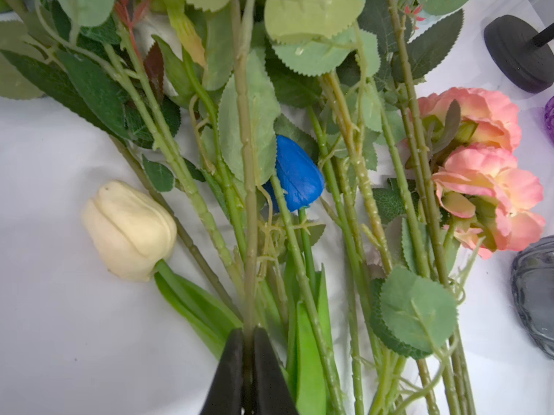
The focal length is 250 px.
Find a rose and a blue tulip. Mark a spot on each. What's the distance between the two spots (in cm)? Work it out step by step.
Rose: at (486, 192), depth ~ 14.2 cm
Blue tulip: at (300, 176), depth ~ 13.1 cm
Offset in the image plane ~ 11.0 cm
Depth offset = 14.2 - 13.1 = 1.1 cm
Distance = sqrt(offset in the image plane**2 + depth offset**2) = sqrt(11.0**2 + 1.1**2) = 11.1 cm
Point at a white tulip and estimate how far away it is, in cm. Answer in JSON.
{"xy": [131, 228], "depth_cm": 9.8}
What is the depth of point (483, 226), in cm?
15.8
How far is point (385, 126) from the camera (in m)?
0.15
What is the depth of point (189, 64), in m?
0.13
